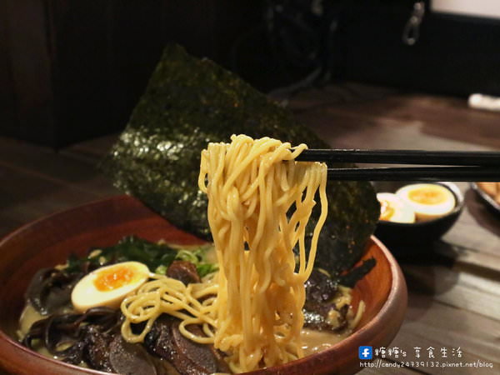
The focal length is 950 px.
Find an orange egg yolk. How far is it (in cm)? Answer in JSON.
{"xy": [113, 277], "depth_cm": 67.3}
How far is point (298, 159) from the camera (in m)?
0.568
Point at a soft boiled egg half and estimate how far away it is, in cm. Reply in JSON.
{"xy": [108, 285], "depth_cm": 66.7}
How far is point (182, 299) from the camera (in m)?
0.633
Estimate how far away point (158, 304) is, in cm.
62.5
